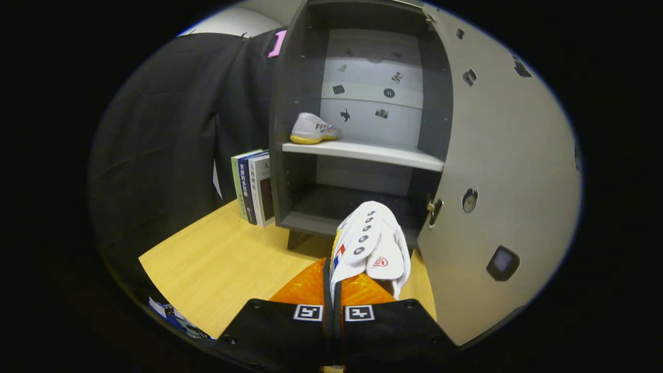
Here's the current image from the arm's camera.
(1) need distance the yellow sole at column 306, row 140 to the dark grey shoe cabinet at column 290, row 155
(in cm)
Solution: That's roughly 6.1 centimetres.
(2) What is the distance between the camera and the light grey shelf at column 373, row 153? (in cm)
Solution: It's roughly 29.7 centimetres from the lens.
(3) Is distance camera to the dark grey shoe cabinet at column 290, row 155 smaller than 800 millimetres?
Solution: Yes
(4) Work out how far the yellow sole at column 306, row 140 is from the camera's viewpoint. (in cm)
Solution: Depth: 32.9 centimetres.
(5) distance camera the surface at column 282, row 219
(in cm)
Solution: I'd say 36.4 centimetres.
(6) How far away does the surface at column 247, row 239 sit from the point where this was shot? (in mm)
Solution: 417 millimetres from the camera.
